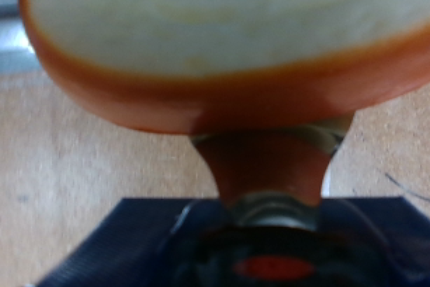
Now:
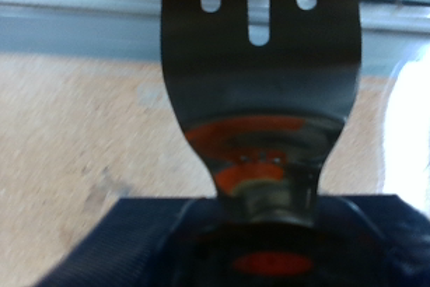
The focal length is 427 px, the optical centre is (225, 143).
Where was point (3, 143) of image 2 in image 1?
[68, 192]
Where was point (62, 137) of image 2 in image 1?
[128, 177]
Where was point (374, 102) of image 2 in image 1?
out of view
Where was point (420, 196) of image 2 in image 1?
out of view
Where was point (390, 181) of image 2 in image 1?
out of view
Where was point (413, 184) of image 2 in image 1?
out of view
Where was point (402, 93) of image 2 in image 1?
out of view
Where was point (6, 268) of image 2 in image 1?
out of view
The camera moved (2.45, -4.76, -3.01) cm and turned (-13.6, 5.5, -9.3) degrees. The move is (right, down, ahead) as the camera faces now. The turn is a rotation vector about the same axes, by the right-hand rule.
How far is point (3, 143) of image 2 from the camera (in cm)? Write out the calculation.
Same point in image 1: (68, 192)
Lens distortion: small
With the camera's turn undone = (68, 192) rotated by (13.6, -5.5, 9.3) degrees = (20, 60)
Disparity in y = 60 − 143 = -83 px
Pixels from centre = 60 − 143 = -83 px
Depth = (focal length × move down − pixels from centre × move ahead) ÷ disparity = (427 × (-4.76) − (-83) × (-3.01)) ÷ (-83) = (-2032.52 − 249.83) ÷ (-83) = -2282.35 ÷ (-83) = 27.5 cm
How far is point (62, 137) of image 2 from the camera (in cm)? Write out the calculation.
Same point in image 1: (128, 177)
Lens distortion: small
With the camera's turn undone = (128, 177) rotated by (13.6, -5.5, 9.3) degrees = (86, 55)
Disparity in y = 55 − 137 = -82 px
Pixels from centre = 55 − 143 = -88 px
Depth = (focal length × move down − pixels from centre × move ahead) ÷ disparity = (427 × (-4.76) − (-88) × (-3.01)) ÷ (-82) = (-2032.52 − 264.88) ÷ (-82) = -2297.4 ÷ (-82) = 28.0 cm
